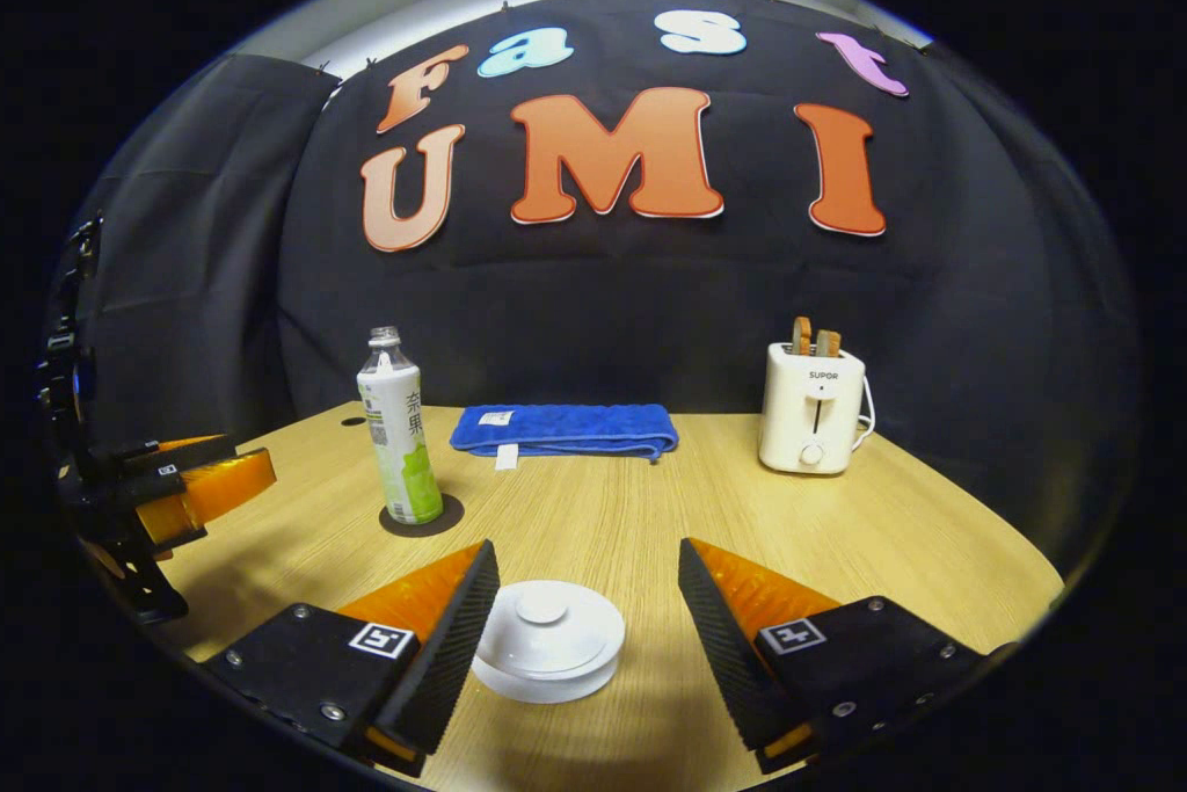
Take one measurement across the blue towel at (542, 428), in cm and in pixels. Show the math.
Real size ≈ 35.5 cm
Edge pixels: (457, 425), (676, 433)
Size in pixels = √((676 - 457)² + (433 - 425)²) = 219 px
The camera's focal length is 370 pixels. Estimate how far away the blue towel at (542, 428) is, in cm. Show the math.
Distance = focal length · real size / size in pixels = 370 · 35.5 / 219 = 60.0 cm
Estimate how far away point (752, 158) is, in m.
0.498
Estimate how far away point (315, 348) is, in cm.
84.7
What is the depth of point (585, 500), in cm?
39.5
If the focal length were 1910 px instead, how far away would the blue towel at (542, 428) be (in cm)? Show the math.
Distance = focal length · real size / size in pixels = 1910 · 35.5 / 219 = 309.6 cm
